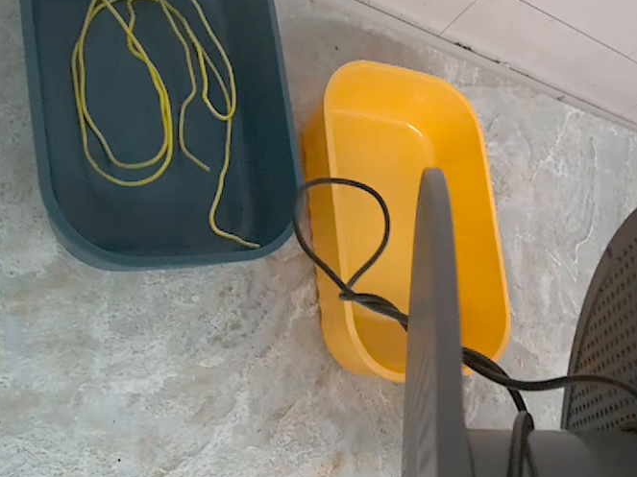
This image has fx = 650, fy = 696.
**what's the real distance the spot at <569, 243> to the spot at <65, 2>
Use a full sentence.**
The actual distance between the spot at <569, 243> and the spot at <65, 2> is close to 523 millimetres.

**what's the real distance the spot at <95, 324> to the spot at <183, 164>
Use a full sentence.**
The actual distance between the spot at <95, 324> and the spot at <183, 164> is close to 124 millimetres.

**what's the real distance the spot at <535, 370> to the spot at <369, 67>
Use a full sentence.**
The actual distance between the spot at <535, 370> and the spot at <369, 67> is close to 325 millimetres.

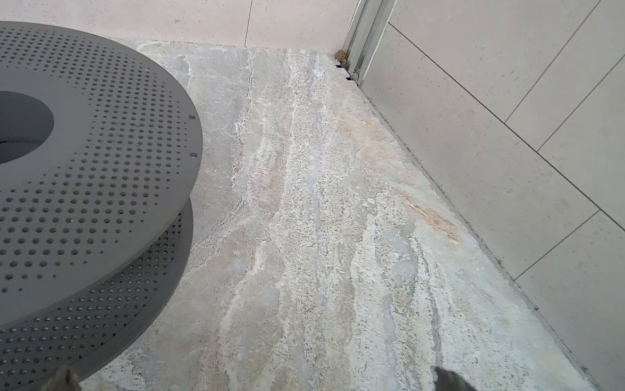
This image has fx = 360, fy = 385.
**what's the real distance the spot at <231, 9> to the spot at <557, 212>
Use a full sentence.**
The actual distance between the spot at <231, 9> and the spot at <557, 212> is close to 374 millimetres.

**what's the real distance the spot at <463, 360> to the spot at <565, 267>
Use a full sentence.**
The actual distance between the spot at <463, 360> and the spot at <565, 267> is close to 153 millimetres.

**what's the real distance the spot at <353, 109> to the spot at <134, 111>
Use a full sentence.**
The actual distance between the spot at <353, 109> and the spot at <134, 111> is close to 256 millimetres.

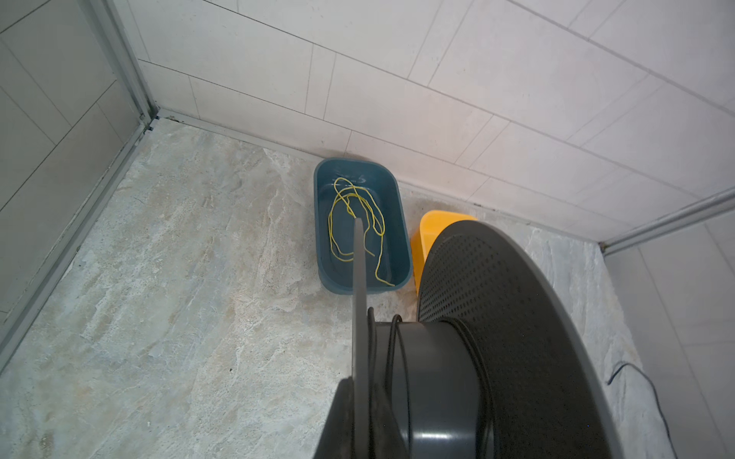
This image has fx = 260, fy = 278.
**what's the real distance the spot at <346, 143> to the spot at <632, 194>
Use a full sentence.**
The actual distance between the spot at <346, 143> and the spot at <632, 194> is close to 664 millimetres.

**what's the real distance the spot at <206, 75> to the spot at <355, 201>
Use a full sentence.**
The actual distance between the spot at <206, 75> and the spot at <355, 201> is close to 340 millimetres.

**what's the real distance the spot at <252, 212> to the spot at <455, 184>
Use a full sentence.**
The actual distance between the spot at <252, 212> and the spot at <455, 184> is close to 467 millimetres.

